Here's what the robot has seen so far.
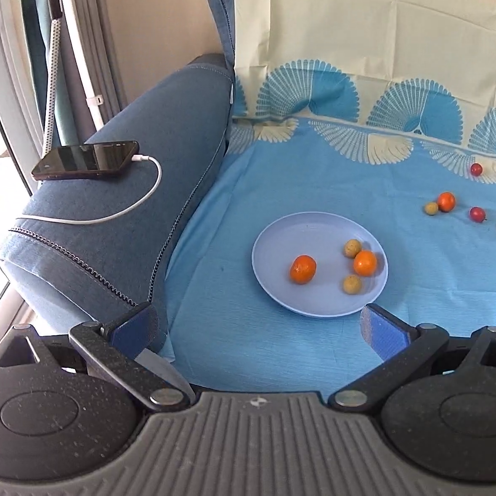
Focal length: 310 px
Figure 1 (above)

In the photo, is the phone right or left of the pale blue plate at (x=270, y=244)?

left

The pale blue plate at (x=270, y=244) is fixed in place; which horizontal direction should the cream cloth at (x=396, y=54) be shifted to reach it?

left

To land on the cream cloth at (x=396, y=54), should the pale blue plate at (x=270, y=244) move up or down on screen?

up

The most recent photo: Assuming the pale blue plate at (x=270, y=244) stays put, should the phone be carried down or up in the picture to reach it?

down

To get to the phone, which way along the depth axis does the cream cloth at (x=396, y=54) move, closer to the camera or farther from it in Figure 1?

closer

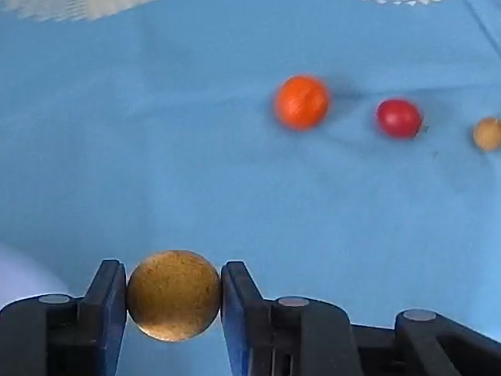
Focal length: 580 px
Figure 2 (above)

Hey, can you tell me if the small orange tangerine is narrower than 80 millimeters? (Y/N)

Y

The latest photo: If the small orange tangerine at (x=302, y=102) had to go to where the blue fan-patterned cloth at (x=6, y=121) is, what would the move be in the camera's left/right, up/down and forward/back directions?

left 209 millimeters, down 13 millimeters, forward 15 millimeters

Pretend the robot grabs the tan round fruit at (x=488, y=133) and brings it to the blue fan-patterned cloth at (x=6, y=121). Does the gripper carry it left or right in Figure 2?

left

